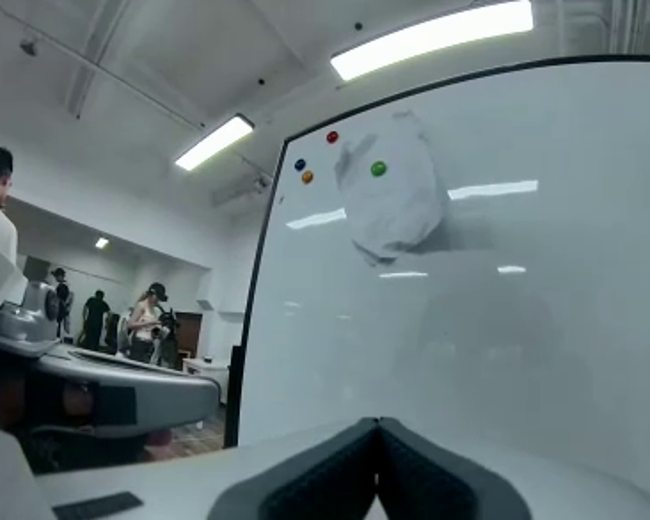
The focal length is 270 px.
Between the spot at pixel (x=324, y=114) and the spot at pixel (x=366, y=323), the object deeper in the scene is the spot at pixel (x=324, y=114).
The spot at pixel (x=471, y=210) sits three hundred eighty-one millimetres from the camera.
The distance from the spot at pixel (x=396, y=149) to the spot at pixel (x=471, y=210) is two hundred five millimetres.
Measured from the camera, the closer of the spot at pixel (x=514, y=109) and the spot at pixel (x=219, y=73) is the spot at pixel (x=514, y=109).
